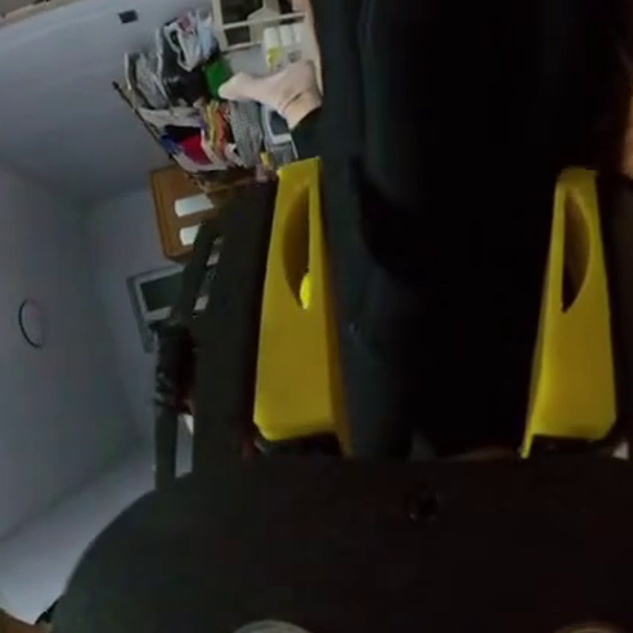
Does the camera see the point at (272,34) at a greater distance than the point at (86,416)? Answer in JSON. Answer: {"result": false}
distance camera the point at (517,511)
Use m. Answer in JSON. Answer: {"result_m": 0.05}
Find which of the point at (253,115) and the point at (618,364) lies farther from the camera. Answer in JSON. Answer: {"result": "point at (253,115)"}
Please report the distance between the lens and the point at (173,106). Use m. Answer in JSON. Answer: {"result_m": 2.49}
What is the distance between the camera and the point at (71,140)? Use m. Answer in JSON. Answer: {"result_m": 3.43}
